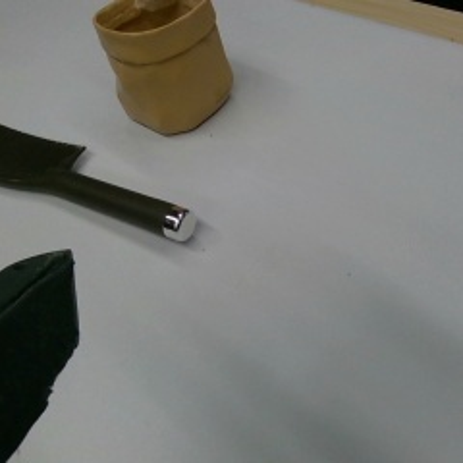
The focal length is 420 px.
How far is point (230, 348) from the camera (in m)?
0.200
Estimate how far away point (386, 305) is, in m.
0.203
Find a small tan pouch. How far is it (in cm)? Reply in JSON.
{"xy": [159, 33], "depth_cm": 24.7}
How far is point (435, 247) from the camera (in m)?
0.220
